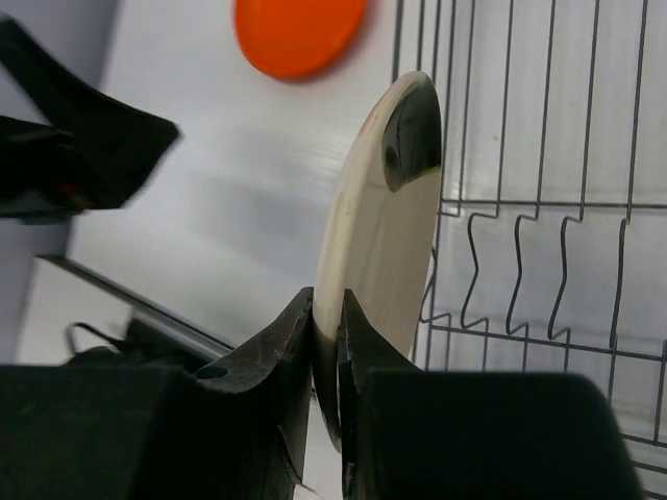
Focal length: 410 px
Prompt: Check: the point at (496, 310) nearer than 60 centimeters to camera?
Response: yes

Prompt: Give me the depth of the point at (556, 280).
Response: 33.1 centimeters

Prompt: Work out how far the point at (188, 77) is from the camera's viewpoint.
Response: 47.6 centimeters

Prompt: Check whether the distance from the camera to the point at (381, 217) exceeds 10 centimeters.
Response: yes

